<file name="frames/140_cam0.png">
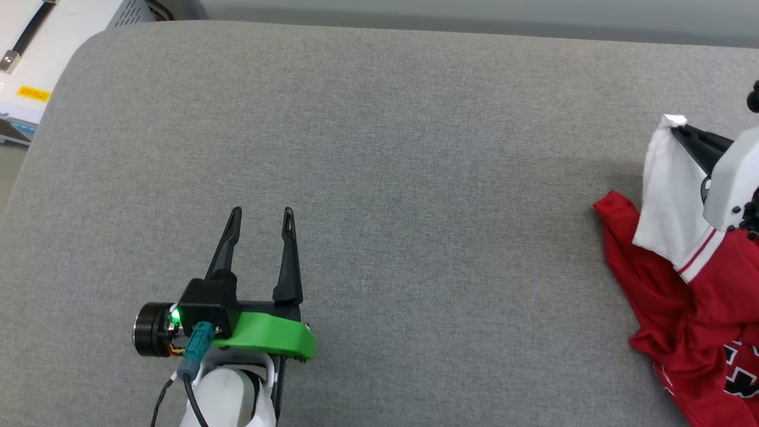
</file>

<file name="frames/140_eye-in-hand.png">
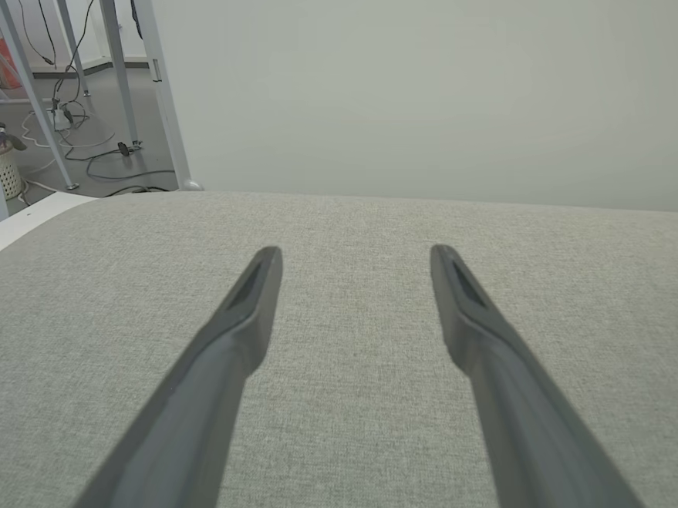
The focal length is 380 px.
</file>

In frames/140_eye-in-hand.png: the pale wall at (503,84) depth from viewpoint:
52 centimetres
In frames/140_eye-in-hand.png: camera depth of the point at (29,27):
205 centimetres
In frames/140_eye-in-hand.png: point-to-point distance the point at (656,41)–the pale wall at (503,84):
19 centimetres
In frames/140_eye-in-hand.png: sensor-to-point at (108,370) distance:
23 centimetres
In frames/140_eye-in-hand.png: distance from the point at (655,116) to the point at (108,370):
71 centimetres
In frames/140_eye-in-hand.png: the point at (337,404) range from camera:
21 centimetres
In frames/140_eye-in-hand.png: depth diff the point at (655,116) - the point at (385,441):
32 centimetres
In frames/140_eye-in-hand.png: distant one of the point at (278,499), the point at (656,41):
the point at (656,41)
